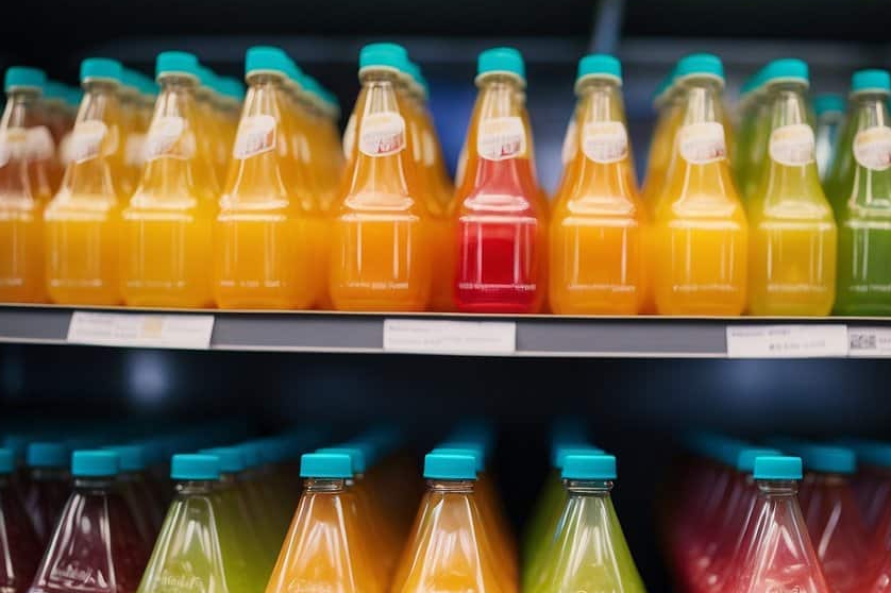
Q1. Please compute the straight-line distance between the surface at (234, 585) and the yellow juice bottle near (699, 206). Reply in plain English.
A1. The direct distance between the surface at (234, 585) and the yellow juice bottle near (699, 206) works out to 0.358 m.

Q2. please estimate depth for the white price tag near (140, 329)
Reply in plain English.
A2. The white price tag near (140, 329) is at a depth of 0.651 m.

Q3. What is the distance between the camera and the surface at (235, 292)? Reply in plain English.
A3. By my estimate, the surface at (235, 292) is 0.666 m from the camera.

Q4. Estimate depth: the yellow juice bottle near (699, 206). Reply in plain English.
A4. The depth at the yellow juice bottle near (699, 206) is 0.667 m.

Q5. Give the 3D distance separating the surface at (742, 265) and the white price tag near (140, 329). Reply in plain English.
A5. The 3D distance between the surface at (742, 265) and the white price tag near (140, 329) comes to 0.357 m.

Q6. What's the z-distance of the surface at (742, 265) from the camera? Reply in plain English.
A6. The camera sees the surface at (742, 265) at a depth of 0.664 m.

